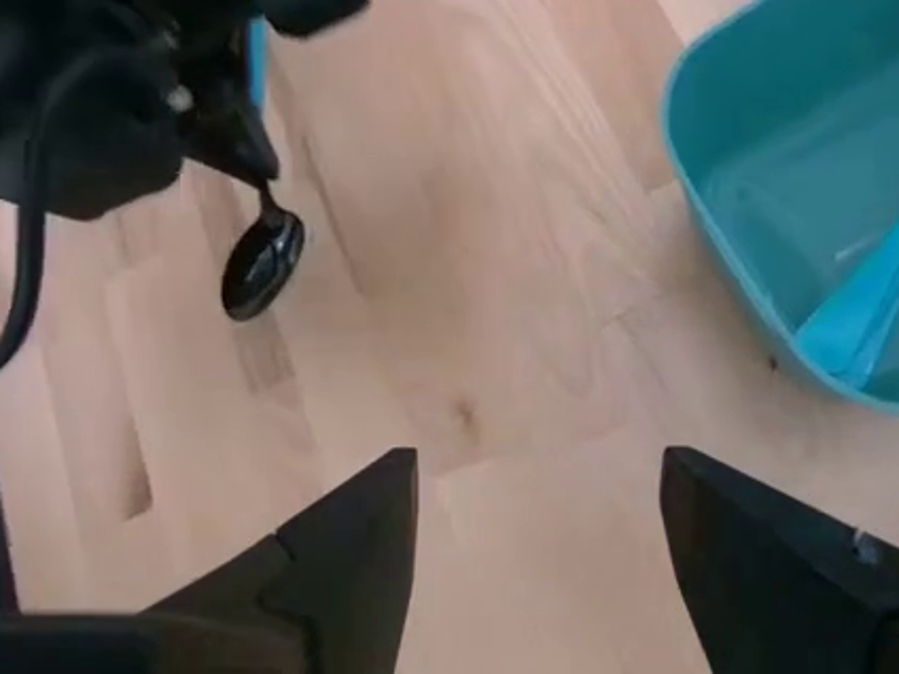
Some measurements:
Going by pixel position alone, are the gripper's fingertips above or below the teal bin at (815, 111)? below
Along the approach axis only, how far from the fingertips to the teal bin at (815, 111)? approximately 8.3 in
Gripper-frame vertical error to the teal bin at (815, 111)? up by 2.0 in
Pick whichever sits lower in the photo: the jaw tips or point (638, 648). point (638, 648)
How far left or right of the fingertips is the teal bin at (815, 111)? right by 5.3 in
